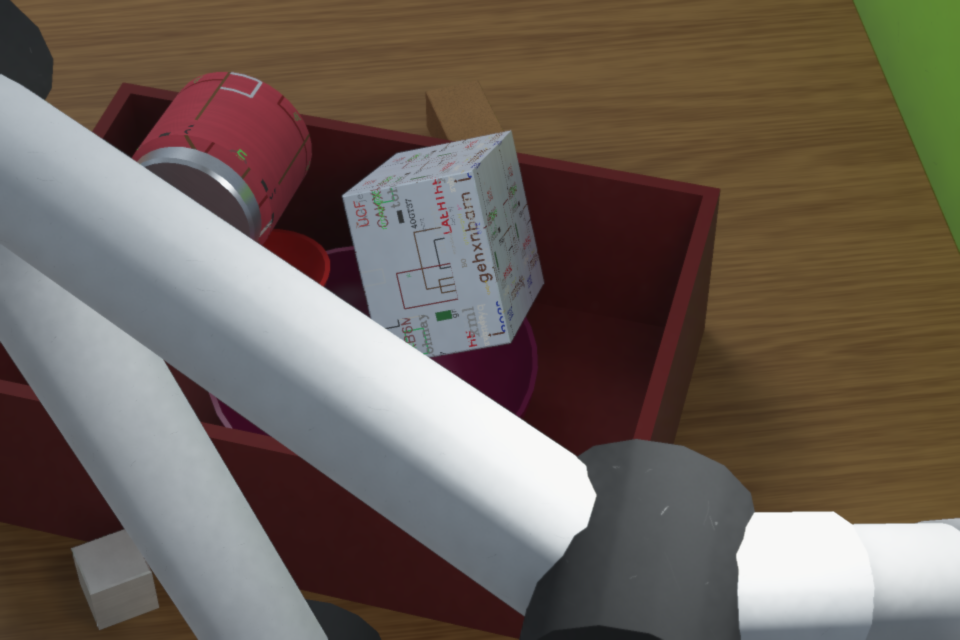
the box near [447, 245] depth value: 102cm.
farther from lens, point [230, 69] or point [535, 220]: Point [230, 69].
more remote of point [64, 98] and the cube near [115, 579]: Point [64, 98].
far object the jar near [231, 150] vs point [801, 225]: Point [801, 225].
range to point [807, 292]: 126cm.
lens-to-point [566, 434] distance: 118cm.
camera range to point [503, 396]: 117cm.
